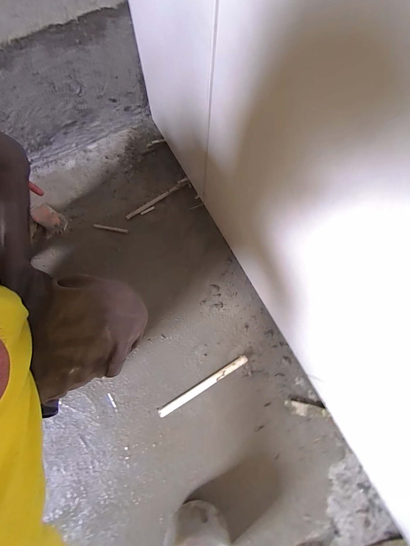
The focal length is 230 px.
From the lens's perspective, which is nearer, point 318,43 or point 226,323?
point 318,43

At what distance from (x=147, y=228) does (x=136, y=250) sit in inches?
3.20

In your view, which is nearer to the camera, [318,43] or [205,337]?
[318,43]

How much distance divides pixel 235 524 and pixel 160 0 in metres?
1.188

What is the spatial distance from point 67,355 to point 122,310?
0.101m

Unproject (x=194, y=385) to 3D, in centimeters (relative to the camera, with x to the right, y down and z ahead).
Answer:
(-2.8, 31.6, 64.8)

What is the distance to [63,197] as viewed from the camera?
0.755 metres

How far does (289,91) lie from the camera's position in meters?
0.316

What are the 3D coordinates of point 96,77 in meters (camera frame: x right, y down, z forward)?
(-0.292, -0.525, 0.624)

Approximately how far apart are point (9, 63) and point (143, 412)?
2.922 feet

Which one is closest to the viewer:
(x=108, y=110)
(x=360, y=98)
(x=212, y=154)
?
(x=360, y=98)

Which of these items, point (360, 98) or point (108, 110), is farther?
point (108, 110)

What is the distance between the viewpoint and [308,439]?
63.0 cm

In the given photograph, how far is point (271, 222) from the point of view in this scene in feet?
1.458

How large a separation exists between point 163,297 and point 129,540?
1.941 ft

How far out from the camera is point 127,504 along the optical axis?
1.897 ft

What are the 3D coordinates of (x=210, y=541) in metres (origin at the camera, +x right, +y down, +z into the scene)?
(0.011, 0.536, 0.462)

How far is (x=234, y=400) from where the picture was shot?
0.646 m

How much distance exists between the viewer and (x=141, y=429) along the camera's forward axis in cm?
62.1

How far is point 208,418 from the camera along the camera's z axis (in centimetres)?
62.7

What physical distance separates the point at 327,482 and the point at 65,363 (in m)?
0.727

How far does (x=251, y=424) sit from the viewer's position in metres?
0.636

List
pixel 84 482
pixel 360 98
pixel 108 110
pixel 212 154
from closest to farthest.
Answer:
pixel 360 98 → pixel 212 154 → pixel 84 482 → pixel 108 110
